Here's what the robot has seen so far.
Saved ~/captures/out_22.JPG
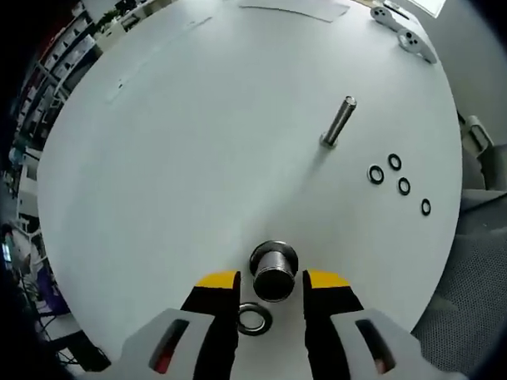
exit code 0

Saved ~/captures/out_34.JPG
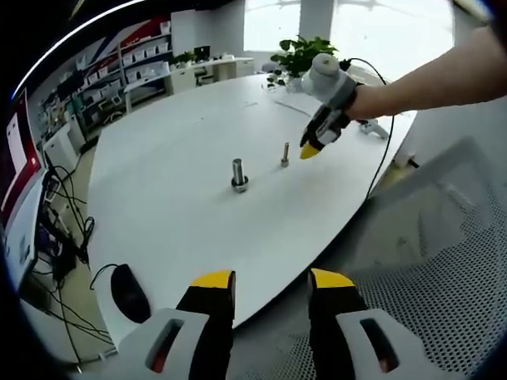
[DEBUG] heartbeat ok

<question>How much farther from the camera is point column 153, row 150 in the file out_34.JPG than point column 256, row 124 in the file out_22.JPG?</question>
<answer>13.0 inches</answer>
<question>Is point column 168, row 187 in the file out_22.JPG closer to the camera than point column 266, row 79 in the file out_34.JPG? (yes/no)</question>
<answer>yes</answer>
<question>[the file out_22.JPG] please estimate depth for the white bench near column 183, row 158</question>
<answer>about 6.5 inches</answer>
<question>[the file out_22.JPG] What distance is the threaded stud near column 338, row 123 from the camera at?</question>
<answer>about 4.6 inches</answer>
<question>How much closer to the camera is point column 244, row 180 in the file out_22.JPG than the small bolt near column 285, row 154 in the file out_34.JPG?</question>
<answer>9.6 inches</answer>
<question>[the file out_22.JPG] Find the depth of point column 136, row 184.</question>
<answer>about 6.6 inches</answer>
